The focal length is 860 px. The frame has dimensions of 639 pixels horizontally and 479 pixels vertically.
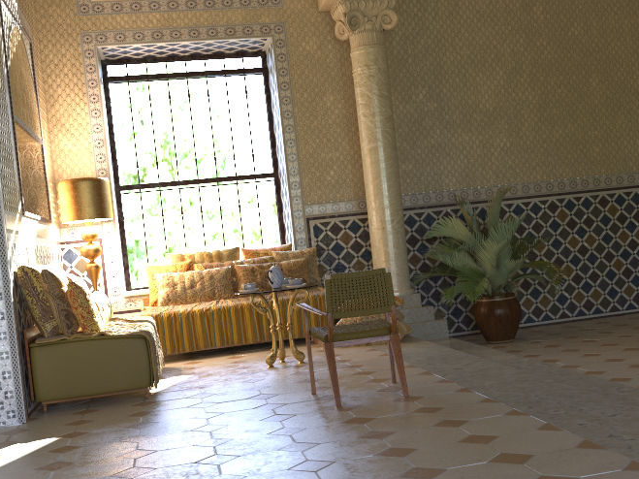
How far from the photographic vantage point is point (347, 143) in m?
14.5

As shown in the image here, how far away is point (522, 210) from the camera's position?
15003mm

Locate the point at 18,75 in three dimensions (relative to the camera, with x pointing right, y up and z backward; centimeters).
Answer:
(-380, 208, -1108)

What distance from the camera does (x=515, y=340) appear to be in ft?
44.3

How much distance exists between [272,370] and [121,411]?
2.25 meters

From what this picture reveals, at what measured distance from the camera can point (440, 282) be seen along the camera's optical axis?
1471 cm

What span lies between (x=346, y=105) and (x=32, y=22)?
199 inches

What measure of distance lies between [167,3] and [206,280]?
4558 mm

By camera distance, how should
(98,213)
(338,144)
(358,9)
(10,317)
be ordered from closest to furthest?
1. (10,317)
2. (98,213)
3. (358,9)
4. (338,144)

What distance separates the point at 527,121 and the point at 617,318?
382 centimetres

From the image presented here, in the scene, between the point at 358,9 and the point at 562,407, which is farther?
the point at 358,9

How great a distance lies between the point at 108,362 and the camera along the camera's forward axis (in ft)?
30.3

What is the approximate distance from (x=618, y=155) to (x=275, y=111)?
620 cm

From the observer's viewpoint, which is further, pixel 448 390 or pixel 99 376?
pixel 99 376

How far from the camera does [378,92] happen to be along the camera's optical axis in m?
13.6

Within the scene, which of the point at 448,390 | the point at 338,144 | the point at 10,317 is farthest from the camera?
the point at 338,144

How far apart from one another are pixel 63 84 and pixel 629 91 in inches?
386

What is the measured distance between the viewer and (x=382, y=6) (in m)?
13.6

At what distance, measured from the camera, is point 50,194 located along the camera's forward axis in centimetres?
1304

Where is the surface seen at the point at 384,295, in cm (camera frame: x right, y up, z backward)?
(60, -52, -792)

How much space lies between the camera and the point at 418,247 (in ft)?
48.1

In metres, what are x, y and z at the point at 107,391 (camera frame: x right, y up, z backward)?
(-2.26, -1.62, -9.23)
